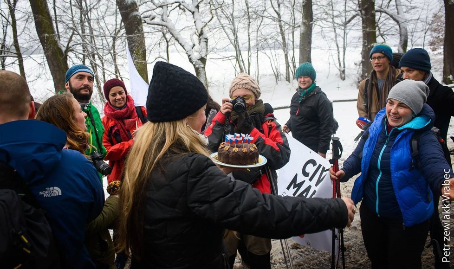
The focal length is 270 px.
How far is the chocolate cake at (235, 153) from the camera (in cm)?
226.0
